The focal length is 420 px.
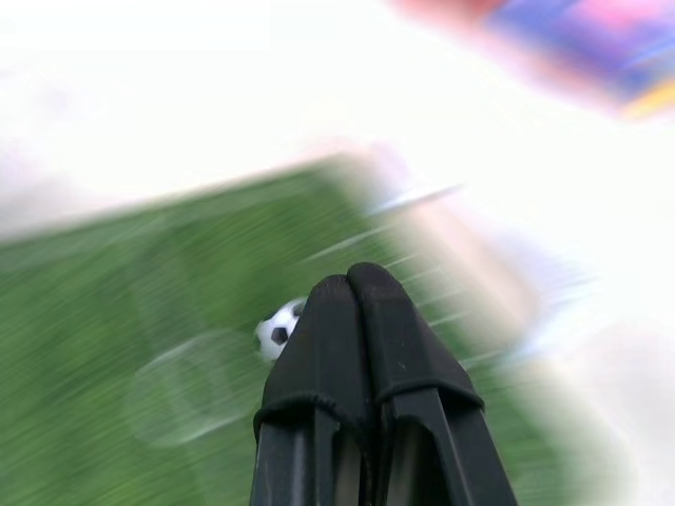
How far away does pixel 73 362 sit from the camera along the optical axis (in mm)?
166

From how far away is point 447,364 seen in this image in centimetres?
6.4

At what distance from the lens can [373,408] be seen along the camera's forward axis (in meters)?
0.06

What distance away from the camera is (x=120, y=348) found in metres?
0.17

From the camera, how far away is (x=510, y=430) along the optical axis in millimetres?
165

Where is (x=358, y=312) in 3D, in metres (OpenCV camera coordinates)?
(0.005, 0.011, 0.075)

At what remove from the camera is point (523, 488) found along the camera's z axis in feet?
0.50

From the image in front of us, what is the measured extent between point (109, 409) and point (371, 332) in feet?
0.44

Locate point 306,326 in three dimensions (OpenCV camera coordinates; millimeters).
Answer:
(-4, 13, 71)

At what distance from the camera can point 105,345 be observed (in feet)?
0.56

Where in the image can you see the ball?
(275, 328)

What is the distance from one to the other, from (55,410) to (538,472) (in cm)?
18.3

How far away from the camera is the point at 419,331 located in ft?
0.22

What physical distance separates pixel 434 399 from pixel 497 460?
0.01 meters

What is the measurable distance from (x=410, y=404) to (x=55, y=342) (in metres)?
0.17
